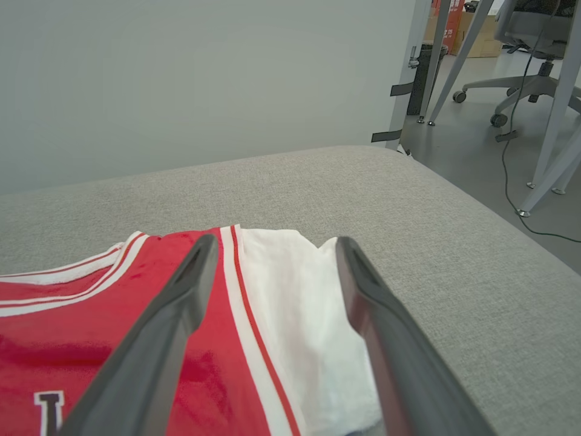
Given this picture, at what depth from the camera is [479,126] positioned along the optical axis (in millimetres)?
1471

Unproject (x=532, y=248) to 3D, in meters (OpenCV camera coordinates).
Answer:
(0.207, 0.026, 0.268)

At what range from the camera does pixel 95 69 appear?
412 mm

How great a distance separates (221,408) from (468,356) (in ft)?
0.464

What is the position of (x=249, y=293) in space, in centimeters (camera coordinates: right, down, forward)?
(-2.7, 5.0, 19.6)

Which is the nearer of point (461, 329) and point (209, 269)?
point (209, 269)

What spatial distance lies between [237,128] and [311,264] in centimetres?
38.0

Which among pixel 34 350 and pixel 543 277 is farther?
pixel 543 277

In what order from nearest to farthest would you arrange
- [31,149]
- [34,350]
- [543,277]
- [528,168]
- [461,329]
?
1. [34,350]
2. [461,329]
3. [543,277]
4. [31,149]
5. [528,168]

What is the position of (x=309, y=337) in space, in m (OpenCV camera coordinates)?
(0.011, 0.069, 0.173)

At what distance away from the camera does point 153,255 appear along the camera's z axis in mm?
214

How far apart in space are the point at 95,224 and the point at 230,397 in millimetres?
199

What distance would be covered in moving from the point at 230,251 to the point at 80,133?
1.364 feet

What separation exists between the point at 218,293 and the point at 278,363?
0.192ft

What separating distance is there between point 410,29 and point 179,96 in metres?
0.393

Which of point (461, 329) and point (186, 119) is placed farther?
point (186, 119)

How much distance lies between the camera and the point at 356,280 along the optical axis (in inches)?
3.50

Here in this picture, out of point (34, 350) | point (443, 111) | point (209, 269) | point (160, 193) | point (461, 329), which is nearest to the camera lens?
point (209, 269)

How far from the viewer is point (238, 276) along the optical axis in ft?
0.675

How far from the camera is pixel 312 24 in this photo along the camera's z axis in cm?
45.3

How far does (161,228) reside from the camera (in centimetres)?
25.1

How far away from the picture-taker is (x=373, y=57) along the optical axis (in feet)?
1.682

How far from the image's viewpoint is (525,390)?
6.54 inches
